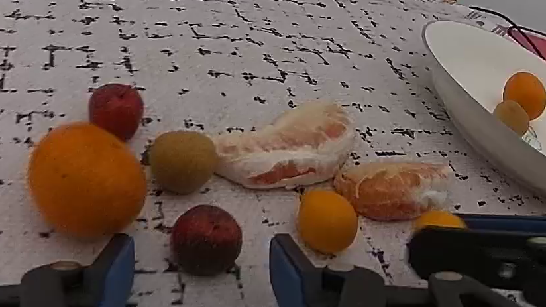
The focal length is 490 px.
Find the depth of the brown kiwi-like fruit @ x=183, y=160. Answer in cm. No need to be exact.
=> 19
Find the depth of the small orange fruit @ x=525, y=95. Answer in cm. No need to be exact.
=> 31
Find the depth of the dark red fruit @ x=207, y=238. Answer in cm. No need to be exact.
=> 16
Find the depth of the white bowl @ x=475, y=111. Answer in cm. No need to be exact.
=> 26
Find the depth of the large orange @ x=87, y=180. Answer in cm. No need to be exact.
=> 15
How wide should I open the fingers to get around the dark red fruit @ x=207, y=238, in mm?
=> 25
